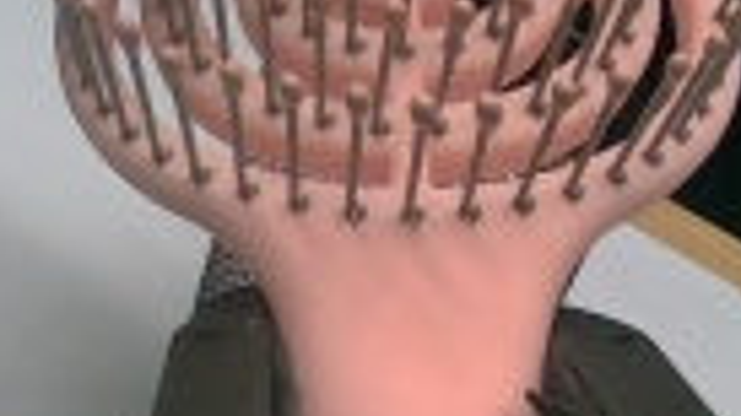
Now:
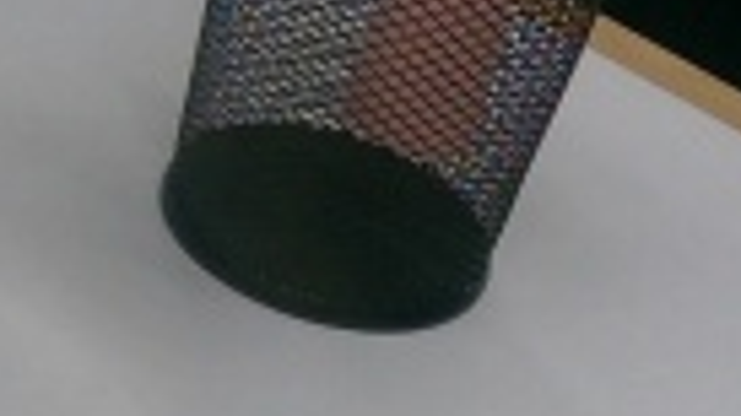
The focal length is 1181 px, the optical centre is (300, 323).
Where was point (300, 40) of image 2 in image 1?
hidden
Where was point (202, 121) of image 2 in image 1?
[224, 304]
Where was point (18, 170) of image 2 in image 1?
[35, 342]
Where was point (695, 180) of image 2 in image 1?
[673, 325]
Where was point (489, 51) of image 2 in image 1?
hidden
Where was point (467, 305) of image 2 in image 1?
out of view
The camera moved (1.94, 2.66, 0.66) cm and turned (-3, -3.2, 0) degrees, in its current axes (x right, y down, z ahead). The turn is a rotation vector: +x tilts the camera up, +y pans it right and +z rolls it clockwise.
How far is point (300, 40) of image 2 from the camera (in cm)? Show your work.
Match in image 1: hidden, so can't triangulate
Depth by eye ≈ 23.3 cm
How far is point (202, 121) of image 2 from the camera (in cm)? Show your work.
Match in image 1: (224, 304)
Lens distortion: small
Corrected for the turn = (224, 304) rotated by (3, 3.2, 0) degrees = (290, 242)
Parallax in y = 242 - 121 = 121 px
Pixels from centre = 242 - 323 = -81 px
Depth = (focal length × move down - pixels from centre × move ahead) / parallax = (1181 × 2.66 - (-81) × 0.66) / 121 = (3141.46 - (-53.46)) / 121 = 3194.92 / 121 = 26.4 cm
